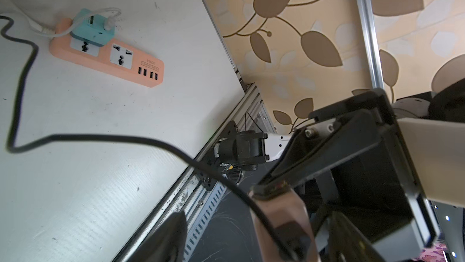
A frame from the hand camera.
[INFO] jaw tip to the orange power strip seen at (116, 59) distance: 0.355 m
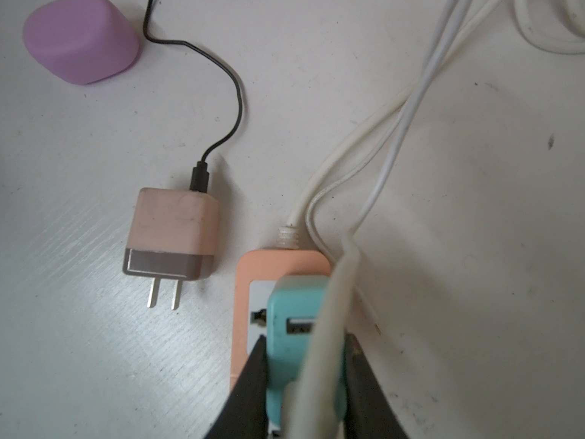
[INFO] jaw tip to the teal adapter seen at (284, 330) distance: 0.016 m
